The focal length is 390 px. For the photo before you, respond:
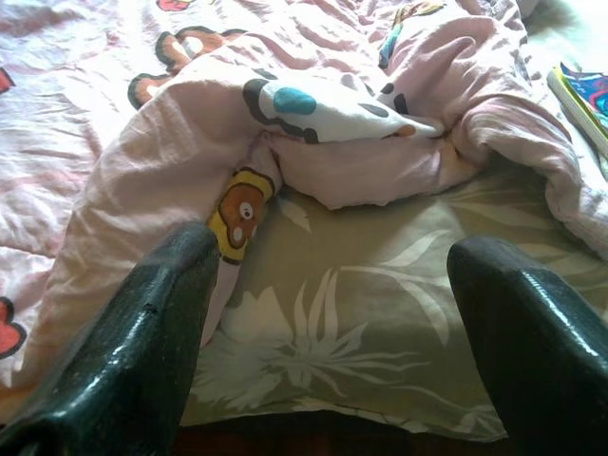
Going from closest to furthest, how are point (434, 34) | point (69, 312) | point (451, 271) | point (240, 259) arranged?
point (451, 271)
point (69, 312)
point (240, 259)
point (434, 34)

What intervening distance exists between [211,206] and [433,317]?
18.3 centimetres

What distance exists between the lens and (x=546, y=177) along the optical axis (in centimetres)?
26.4

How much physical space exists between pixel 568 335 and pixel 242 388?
0.32m

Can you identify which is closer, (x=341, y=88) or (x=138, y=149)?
(x=138, y=149)

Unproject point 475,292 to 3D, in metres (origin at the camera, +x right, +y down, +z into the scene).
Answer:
(0.039, 0.015, 0.085)

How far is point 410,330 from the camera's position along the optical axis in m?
0.28

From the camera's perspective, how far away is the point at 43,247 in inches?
11.01

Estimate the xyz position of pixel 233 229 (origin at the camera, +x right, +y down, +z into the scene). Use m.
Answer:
(-0.050, 0.001, 0.268)

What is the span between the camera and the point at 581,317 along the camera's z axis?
0.199 feet

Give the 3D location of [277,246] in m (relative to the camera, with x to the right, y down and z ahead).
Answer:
(-0.021, 0.015, 0.300)

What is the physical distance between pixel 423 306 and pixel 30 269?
0.29 meters

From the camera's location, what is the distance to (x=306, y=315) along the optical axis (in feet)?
0.94

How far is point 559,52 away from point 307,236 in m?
0.43

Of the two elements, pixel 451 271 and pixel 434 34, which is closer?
pixel 451 271

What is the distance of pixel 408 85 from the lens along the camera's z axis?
1.065 ft

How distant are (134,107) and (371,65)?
24.6 centimetres

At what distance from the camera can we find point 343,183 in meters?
0.29

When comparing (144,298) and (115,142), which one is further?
(115,142)

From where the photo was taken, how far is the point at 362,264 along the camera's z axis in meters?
0.29

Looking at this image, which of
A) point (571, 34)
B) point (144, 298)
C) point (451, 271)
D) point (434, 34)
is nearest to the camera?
point (144, 298)

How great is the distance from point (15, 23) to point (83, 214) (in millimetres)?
371

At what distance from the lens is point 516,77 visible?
282mm
